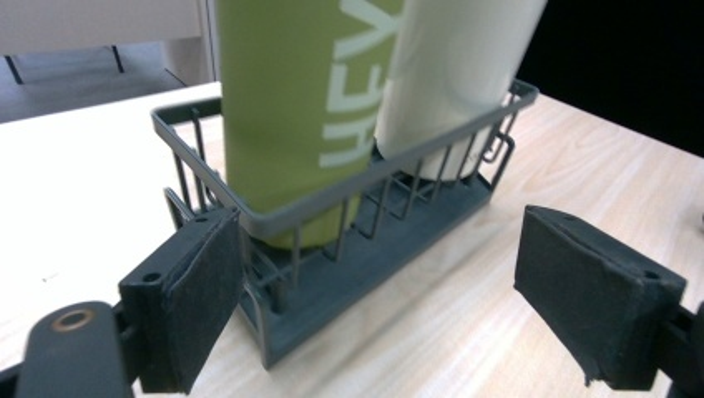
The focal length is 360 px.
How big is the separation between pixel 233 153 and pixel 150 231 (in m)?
0.129

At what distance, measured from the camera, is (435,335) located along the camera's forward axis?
209mm

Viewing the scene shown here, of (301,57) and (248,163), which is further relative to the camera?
(248,163)

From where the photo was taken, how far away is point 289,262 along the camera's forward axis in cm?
18.1

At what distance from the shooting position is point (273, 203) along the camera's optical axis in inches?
6.11

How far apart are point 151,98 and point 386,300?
34.0 centimetres

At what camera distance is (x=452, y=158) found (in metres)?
0.231

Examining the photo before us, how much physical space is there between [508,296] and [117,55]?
2.353m

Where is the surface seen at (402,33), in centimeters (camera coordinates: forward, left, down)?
(19.8, -2.9, -9.1)

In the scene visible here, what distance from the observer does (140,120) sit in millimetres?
351

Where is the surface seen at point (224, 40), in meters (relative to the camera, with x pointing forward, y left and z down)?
(0.127, 0.045, -0.056)

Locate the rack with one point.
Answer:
(349, 218)

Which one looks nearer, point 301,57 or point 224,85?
point 301,57

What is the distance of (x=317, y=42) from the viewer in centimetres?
11.6

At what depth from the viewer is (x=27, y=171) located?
0.897ft

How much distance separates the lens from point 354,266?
21.8 cm

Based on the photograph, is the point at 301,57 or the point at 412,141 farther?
the point at 412,141
